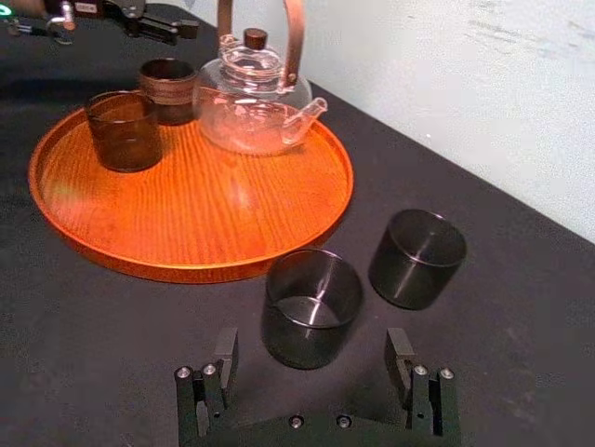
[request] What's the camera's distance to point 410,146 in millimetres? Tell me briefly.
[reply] 495 mm.
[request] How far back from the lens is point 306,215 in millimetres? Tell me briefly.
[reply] 368 mm.
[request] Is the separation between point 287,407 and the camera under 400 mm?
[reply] yep
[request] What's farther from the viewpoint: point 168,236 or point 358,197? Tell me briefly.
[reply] Farther: point 358,197
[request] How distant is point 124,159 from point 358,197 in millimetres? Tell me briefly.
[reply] Approximately 248 mm.
